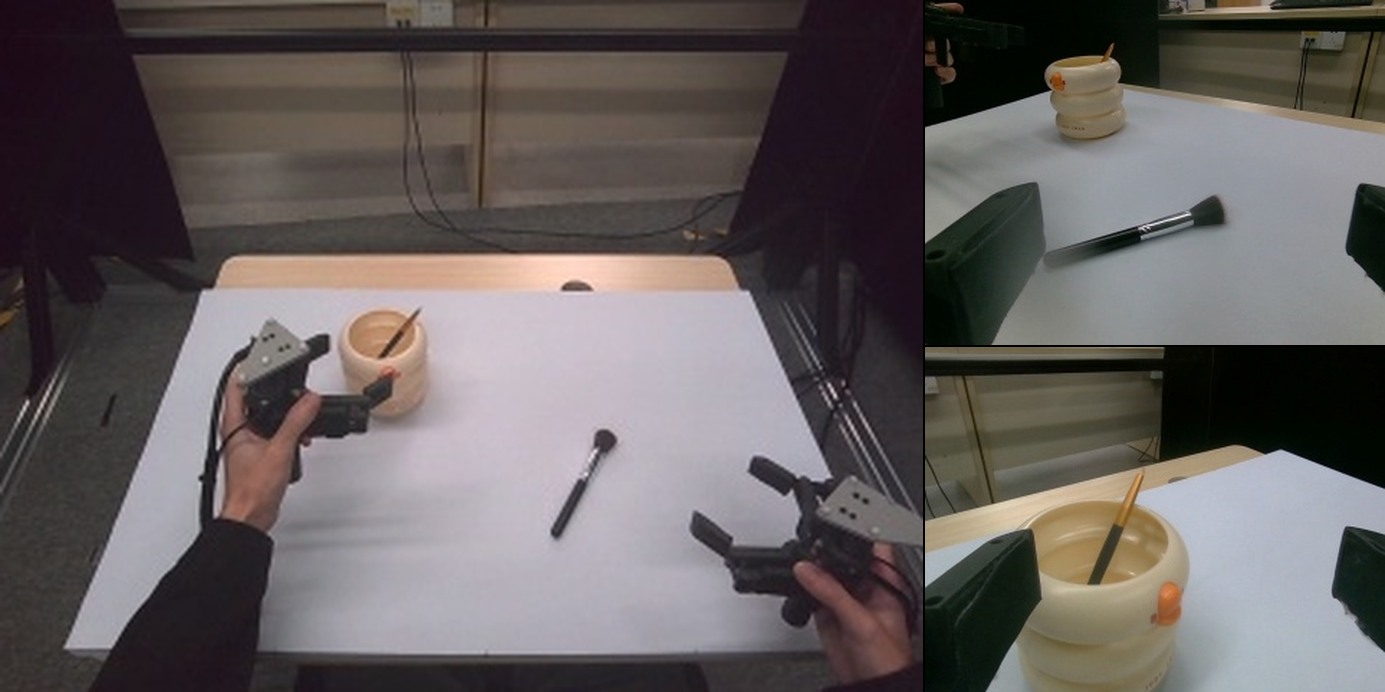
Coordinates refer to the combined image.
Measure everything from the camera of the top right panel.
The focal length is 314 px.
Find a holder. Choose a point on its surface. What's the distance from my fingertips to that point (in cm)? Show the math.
Where the fingertips would meet: pixel (1191, 190), depth ≈ 11.2 cm
Holder: pixel (1083, 98), depth ≈ 40.4 cm
Ahead = object depth - fingertip depth = 40.4 - 11.2 = 29.2 cm
Right of the fingertips ≈ -11.5 cm
Down from the fingertips ≈ -10.2 cm
Straight-line distance = sqrt(ahead^2 + right^2 + down^2) = sqrt(29.2^2 + (-11.5)^2 + (-10.2)^2) = 33.0 cm
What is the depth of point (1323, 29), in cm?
100.0
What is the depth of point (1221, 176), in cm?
33.0
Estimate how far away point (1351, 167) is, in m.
0.326
